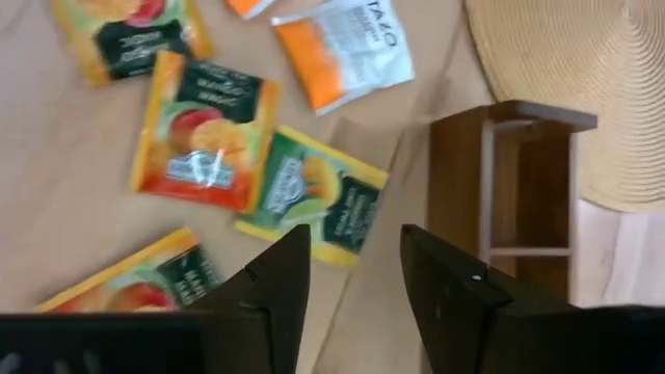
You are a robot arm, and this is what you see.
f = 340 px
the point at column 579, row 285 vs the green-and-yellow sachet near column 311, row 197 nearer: The green-and-yellow sachet near column 311, row 197
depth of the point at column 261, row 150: 19 cm
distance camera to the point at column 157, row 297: 18 cm
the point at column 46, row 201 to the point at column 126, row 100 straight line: 6 cm
